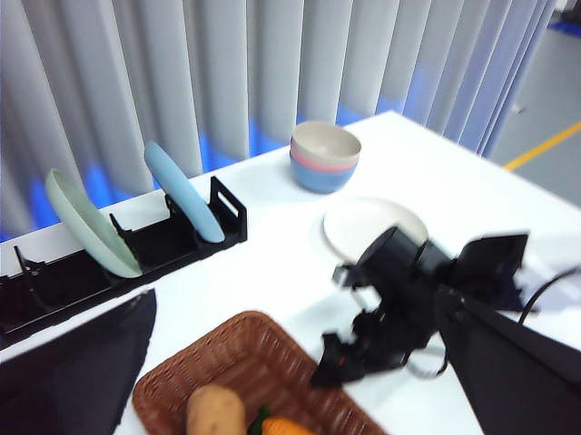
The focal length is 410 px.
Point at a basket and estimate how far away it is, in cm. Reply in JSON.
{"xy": [246, 354], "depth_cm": 58.9}
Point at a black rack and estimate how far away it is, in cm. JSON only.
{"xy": [173, 239], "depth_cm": 74.7}
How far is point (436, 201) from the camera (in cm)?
93.7
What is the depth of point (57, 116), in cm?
69.9
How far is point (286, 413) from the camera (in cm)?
53.3
